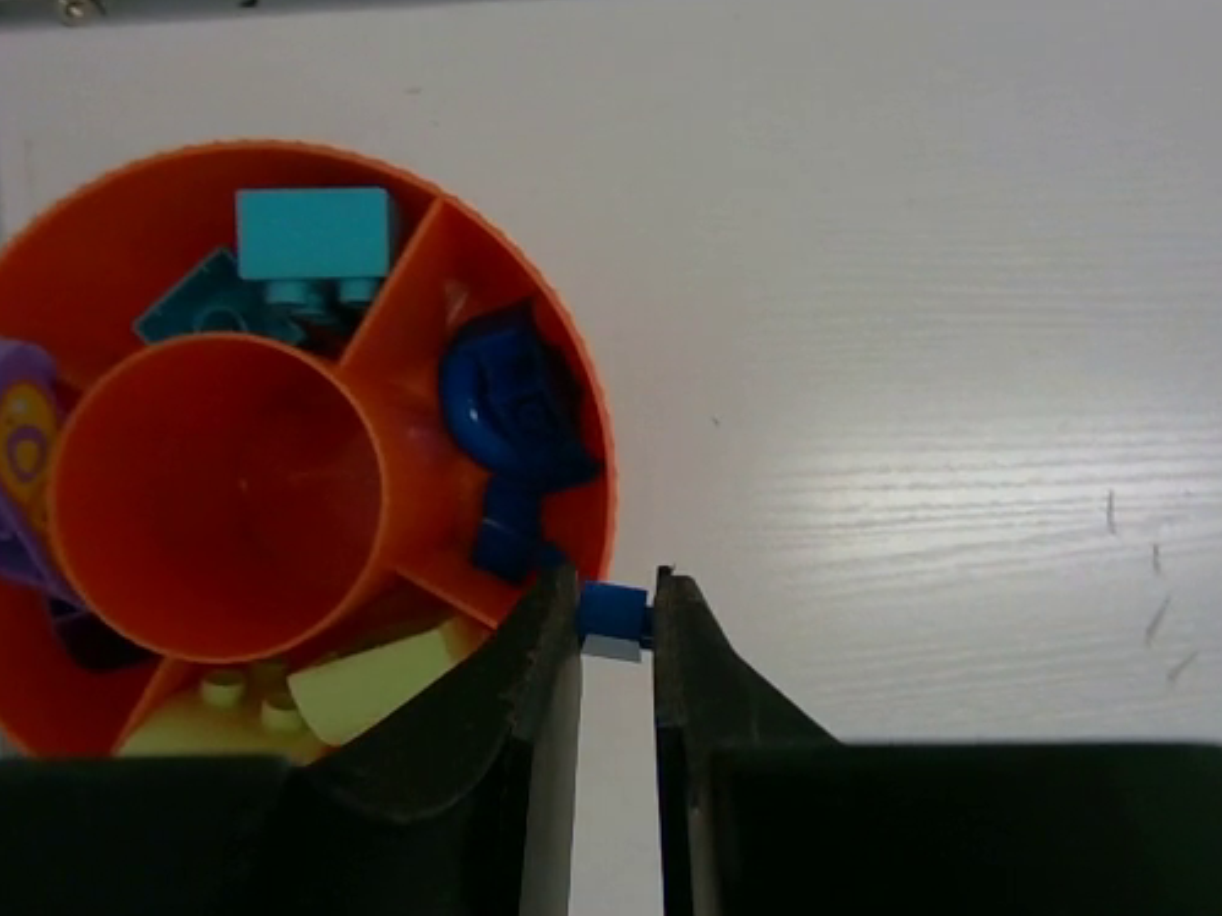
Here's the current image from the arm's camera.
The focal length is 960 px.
Calling sorted(objects, key=lambda o: o.y) on pixel coordinates with y pointing down, which is last, the small blue plastic brick at [613, 608] or the teal plastic brick at [312, 236]? the small blue plastic brick
If a robot misplaced the small blue plastic brick at [613, 608] onto the teal plastic brick at [312, 236]'s location, which direction in the image fixes it, left or right? right
In a left-right flipped copy of this picture, which side would the small blue plastic brick at [613, 608] be on relative to the teal plastic brick at [312, 236], right or left? left
Because of the round orange plastic bowl at [214, 500], which side of the frame is the risky lane, right or left? left
